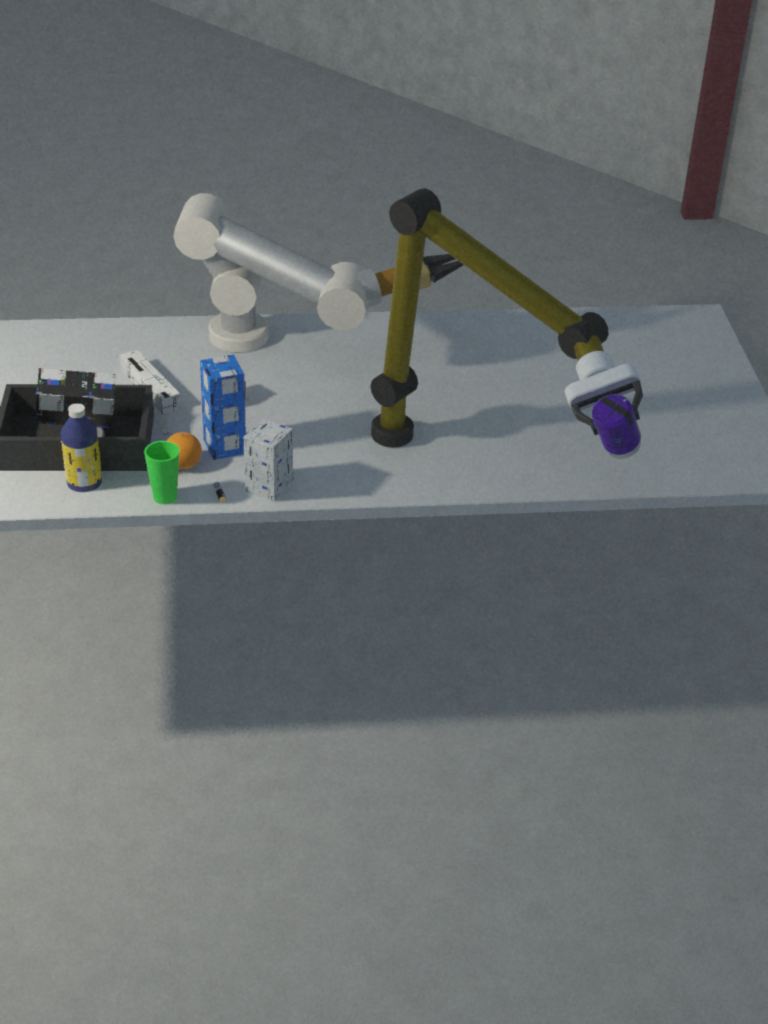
(1) I'd like to know the distance between the spot at (412,271) and the box at (150,375). Roughly is fine. Tell me briefly.
Solution: It comes to 0.7 m.
(2) What's the distance from my viewpoint to the box at (150,375)? Roughly is fine. Tell me briefly.
Solution: Close to 3.4 m.
(3) Estimate how far from the lens the spot at (240,425) is. Roughly is fine. Tell me briefly.
Solution: The camera is 3.2 m from the spot at (240,425).
(4) Need depth of the spot at (562,177) from the camera. Roughly is fine. Tell me briefly.
Solution: Depth: 5.7 m.
(5) What's the distance between the spot at (562,177) and the spot at (29,436)? Roughly is fine. Tell me briefly.
Solution: They're about 3.0 m apart.
(6) I'd like to know the distance between the spot at (240,425) and the spot at (529,631). Roughly is fine. Tell me briefly.
Solution: It comes to 1.0 m.
(7) How much more distant than the spot at (412,271) is the spot at (529,631)? Roughly is fine. Tell me briefly.
Solution: I'd say 0.8 m.
(8) In the actual world, the spot at (241,283) is how far from the spot at (215,436)? Roughly is fine. Tell me briefly.
Solution: roughly 0.4 m
